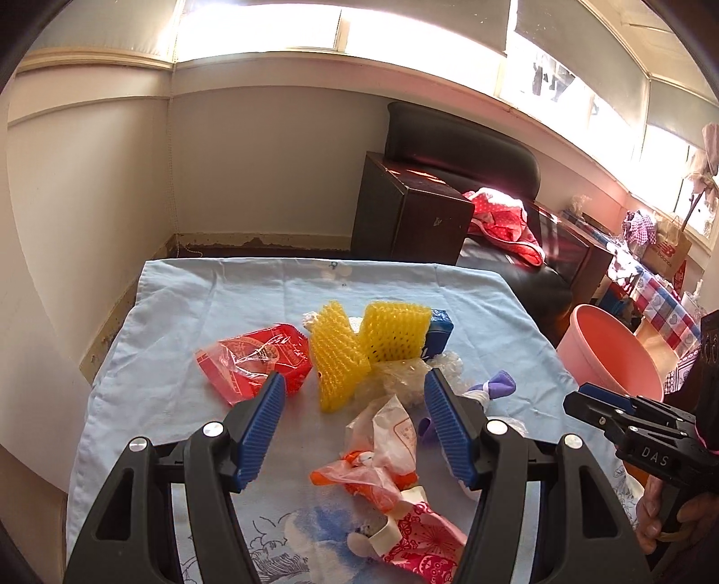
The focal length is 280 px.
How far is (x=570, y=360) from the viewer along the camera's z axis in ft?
0.936

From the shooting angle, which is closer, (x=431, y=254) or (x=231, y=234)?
(x=431, y=254)

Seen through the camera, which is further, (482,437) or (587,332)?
(587,332)

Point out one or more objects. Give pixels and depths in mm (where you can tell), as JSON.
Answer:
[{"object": "light blue tablecloth", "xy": [179, 315], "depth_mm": 251}, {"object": "blue box", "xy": [437, 335], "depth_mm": 235}, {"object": "orange-white wrapper", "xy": [381, 454], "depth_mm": 146}, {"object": "purple mask", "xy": [496, 387], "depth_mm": 206}, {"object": "checked-cloth table", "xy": [651, 292]}, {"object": "red wrapper", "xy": [254, 364], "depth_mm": 199}]

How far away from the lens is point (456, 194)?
630 millimetres

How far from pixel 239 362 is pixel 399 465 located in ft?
0.455

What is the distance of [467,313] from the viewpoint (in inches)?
13.47

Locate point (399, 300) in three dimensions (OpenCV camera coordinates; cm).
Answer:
(5.2, -0.5, 33.9)

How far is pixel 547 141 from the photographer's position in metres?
1.084

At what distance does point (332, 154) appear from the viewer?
1114 millimetres

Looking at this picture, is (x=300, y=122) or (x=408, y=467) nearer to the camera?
(x=408, y=467)

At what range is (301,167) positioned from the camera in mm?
1133

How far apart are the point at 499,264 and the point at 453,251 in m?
0.233

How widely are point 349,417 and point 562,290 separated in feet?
3.148

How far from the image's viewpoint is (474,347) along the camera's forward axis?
0.965 feet

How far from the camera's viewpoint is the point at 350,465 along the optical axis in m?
0.145

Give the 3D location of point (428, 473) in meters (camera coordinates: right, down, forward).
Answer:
(0.053, 0.125, 0.174)

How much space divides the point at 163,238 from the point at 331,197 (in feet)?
2.845
